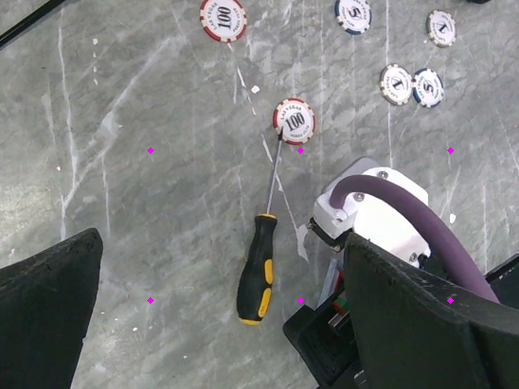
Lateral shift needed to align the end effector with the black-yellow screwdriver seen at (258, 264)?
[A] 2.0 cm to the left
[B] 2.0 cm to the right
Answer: B
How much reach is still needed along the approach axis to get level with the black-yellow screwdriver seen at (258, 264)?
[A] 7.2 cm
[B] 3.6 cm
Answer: A
